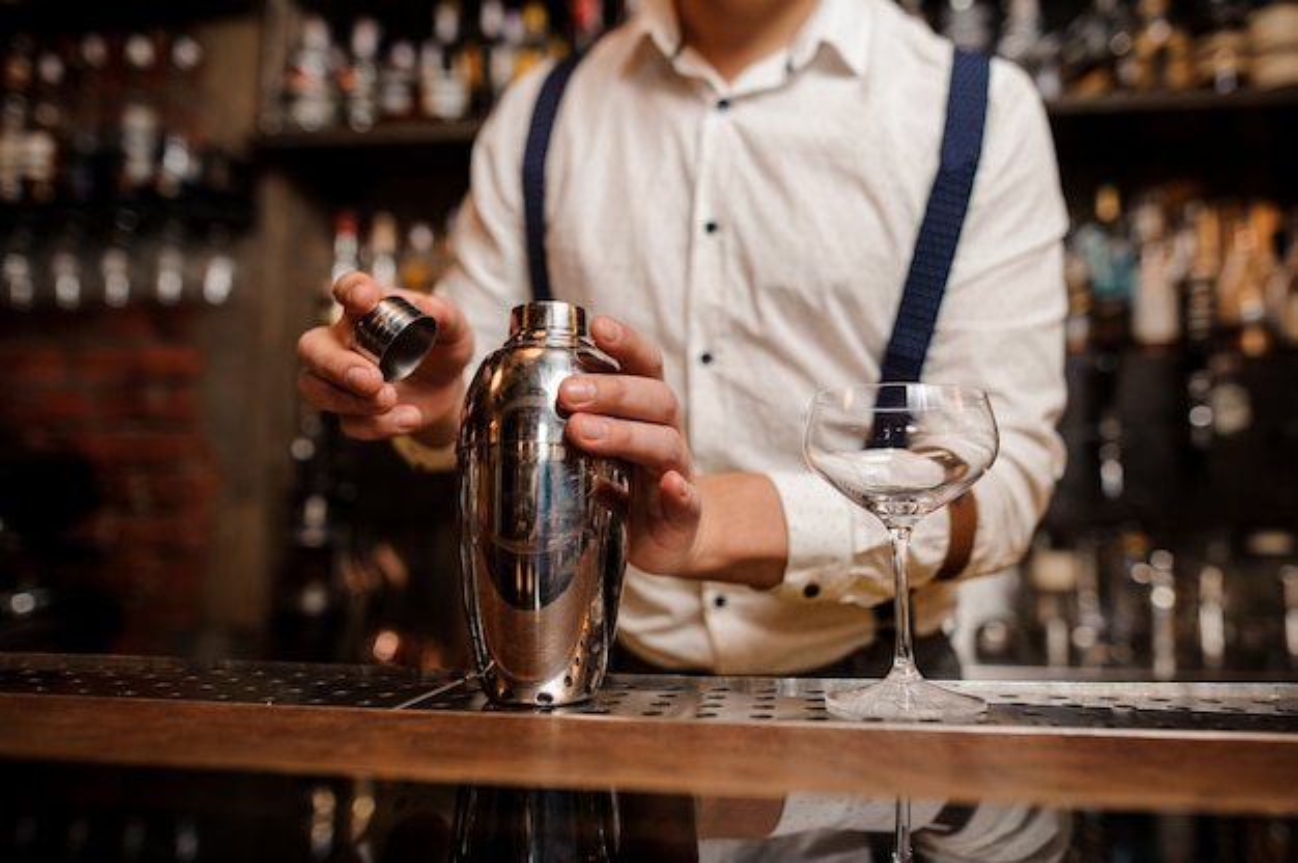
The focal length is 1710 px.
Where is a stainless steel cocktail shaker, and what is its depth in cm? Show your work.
Location: (535, 519)
Edge pixels: (531, 303), (544, 702)
Span in pixels = sqrt((544 - 531)^2 + (702 - 303)^2) = 399 px
True span: about 20.1 cm
Distance from the camera = focal length * true span / span in pixels = 1710 * 20.1 / 399 = 86.1 cm
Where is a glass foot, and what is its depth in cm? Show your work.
Location: (903, 700)
Edge pixels: (826, 698), (985, 704)
Span in pixels = sqrt((985 - 826)^2 + (704 - 698)^2) = 159 px
True span: about 8.0 cm
Distance from the camera = focal length * true span / span in pixels = 1710 * 8.0 / 159 = 86.0 cm
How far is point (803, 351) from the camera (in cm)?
126.8
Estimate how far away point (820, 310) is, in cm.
126.5
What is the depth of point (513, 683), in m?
0.86
